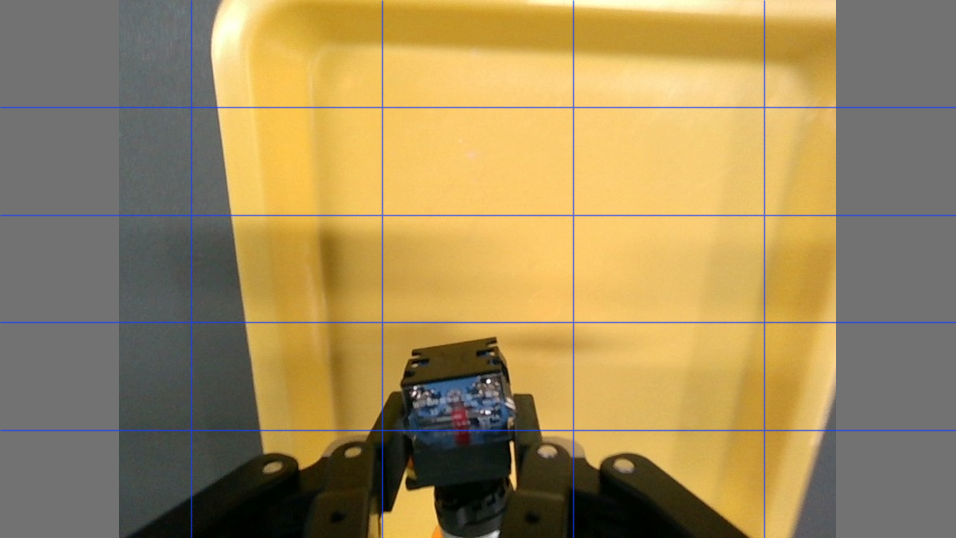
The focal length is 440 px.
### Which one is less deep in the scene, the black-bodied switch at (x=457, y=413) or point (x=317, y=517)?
In the comparison between the black-bodied switch at (x=457, y=413) and point (x=317, y=517), the closer to the camera is point (x=317, y=517).

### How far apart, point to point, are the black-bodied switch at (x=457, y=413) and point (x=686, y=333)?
The straight-line distance between the black-bodied switch at (x=457, y=413) and point (x=686, y=333) is 14.1 centimeters.

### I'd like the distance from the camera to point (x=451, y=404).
Point (x=451, y=404) is at a depth of 13.4 centimeters.

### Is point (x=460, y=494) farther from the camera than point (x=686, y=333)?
No.

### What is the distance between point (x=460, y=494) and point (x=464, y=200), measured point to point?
The straight-line distance between point (x=460, y=494) and point (x=464, y=200) is 12.1 centimeters.

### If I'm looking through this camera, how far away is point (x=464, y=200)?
The distance between the lens and point (x=464, y=200) is 20.0 centimeters.

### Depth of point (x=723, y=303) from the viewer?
The distance from the camera to point (x=723, y=303) is 21.5 centimeters.

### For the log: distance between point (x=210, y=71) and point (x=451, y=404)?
As the crow flies, point (x=210, y=71) to point (x=451, y=404) is 17.6 centimeters.

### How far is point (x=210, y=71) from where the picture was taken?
The z-distance from the camera to point (x=210, y=71) is 18.7 centimeters.

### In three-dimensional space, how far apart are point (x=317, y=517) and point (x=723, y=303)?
Going straight from point (x=317, y=517) to point (x=723, y=303) covers 20.3 centimeters.

